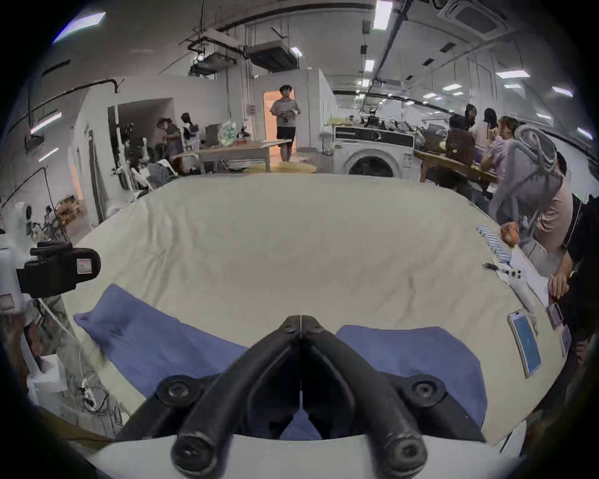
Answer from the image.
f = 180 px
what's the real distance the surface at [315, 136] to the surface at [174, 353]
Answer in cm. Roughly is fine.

Around 620 cm

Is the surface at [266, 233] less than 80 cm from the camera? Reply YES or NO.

YES

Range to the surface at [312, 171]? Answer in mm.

Around 1657 mm

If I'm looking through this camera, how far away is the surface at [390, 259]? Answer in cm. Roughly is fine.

Around 33 cm

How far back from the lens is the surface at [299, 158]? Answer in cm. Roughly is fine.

Around 456 cm

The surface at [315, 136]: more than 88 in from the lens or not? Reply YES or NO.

YES

